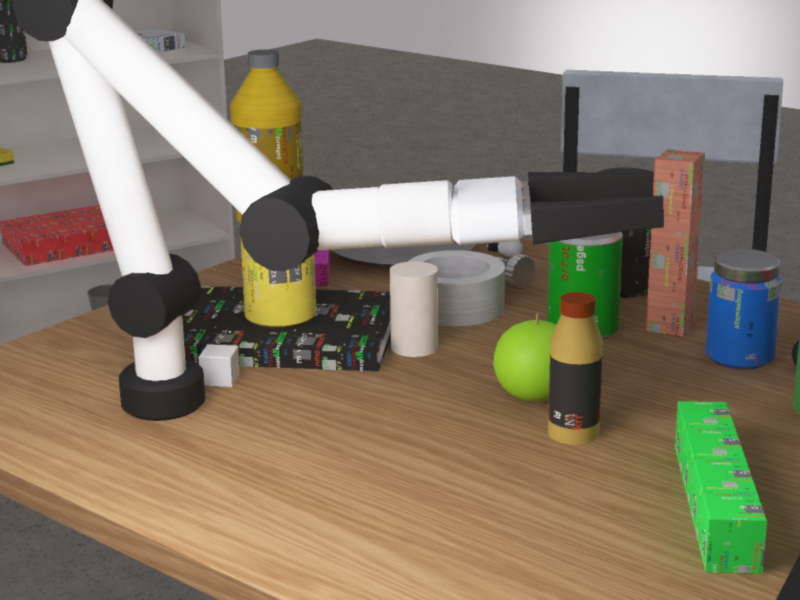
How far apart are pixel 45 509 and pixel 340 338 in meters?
0.360

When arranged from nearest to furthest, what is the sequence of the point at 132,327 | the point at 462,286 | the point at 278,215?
the point at 278,215 → the point at 132,327 → the point at 462,286

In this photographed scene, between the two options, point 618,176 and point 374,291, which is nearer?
point 618,176

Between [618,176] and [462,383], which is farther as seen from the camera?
[462,383]

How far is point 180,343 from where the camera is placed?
1.324 metres

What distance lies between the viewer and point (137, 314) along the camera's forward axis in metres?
1.291

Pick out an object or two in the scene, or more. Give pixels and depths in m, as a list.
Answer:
- book (312,344): 1.433 m
- jar (743,309): 1.386 m

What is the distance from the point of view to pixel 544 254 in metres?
1.743

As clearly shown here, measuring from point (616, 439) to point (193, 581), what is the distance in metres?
0.399

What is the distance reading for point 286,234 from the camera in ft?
3.615

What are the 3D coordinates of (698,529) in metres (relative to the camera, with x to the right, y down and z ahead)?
(0.229, 0.176, 1.107)

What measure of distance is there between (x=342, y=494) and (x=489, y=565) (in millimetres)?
161

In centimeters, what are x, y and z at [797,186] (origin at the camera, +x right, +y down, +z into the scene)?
(138.8, -39.6, 504.0)

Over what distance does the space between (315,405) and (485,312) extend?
26.5 centimetres

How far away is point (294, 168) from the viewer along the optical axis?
4.675 ft

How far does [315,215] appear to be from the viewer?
110.8cm

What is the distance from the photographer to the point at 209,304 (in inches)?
60.65

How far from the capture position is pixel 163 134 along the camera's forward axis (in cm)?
117.8
